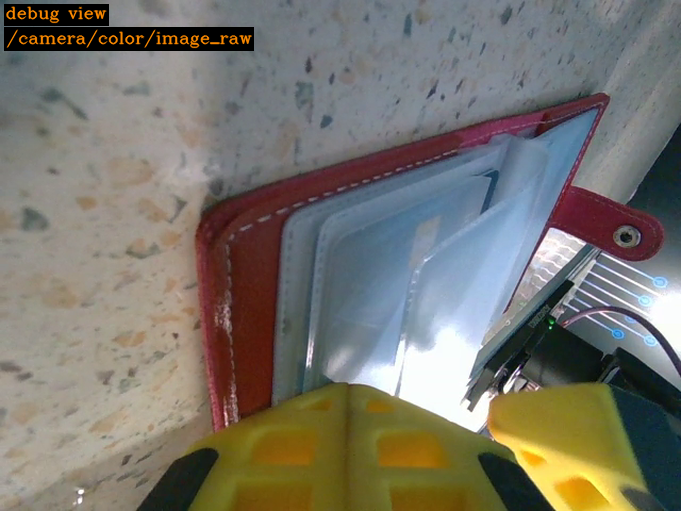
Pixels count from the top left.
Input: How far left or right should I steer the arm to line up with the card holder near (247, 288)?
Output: It comes to 0.014 m to the left.
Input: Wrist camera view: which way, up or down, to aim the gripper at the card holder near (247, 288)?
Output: It's up.
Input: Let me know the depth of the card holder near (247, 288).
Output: Estimated at 0.060 m.
